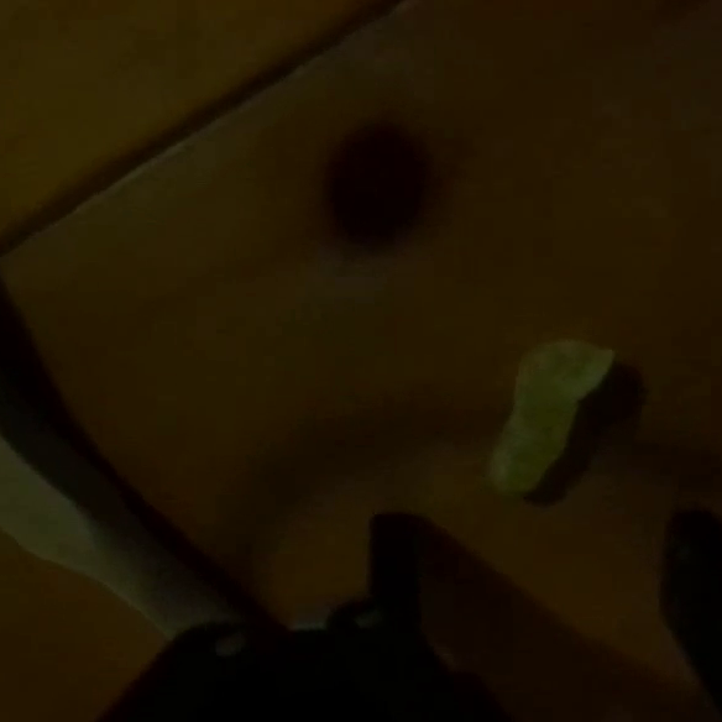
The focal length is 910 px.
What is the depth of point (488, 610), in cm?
17.5
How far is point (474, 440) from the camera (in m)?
0.158
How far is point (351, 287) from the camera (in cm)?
14.6
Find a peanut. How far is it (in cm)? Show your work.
Pixel: (547, 422)
Edge pixels: (495, 488), (580, 341)
Size in pixels = sqrt((580 - 495)^2 + (488 - 341)^2) = 170 px
Physical size: about 3.0 cm
Depth = focal length * physical size / size in pixels = 910 * 3.0 / 170 = 16.1 cm
